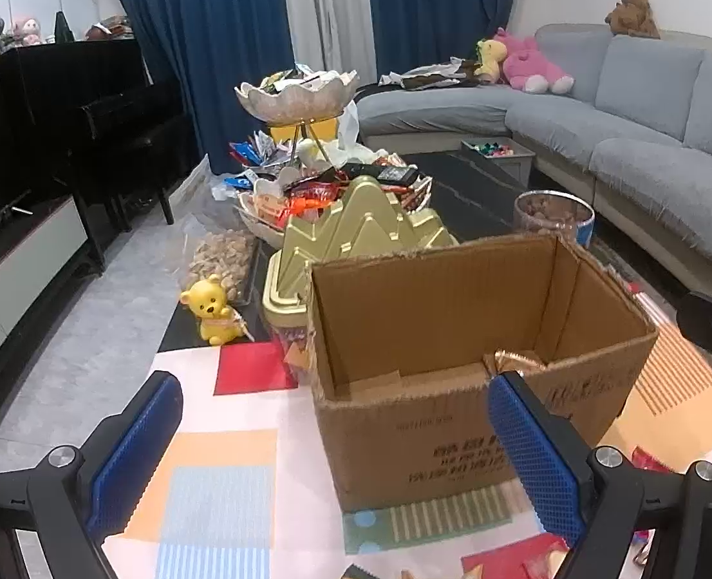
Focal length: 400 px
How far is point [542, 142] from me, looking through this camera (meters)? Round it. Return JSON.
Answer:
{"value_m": 1.45}
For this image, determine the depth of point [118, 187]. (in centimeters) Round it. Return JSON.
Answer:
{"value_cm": 172}
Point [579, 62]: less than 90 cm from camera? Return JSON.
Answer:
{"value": false}
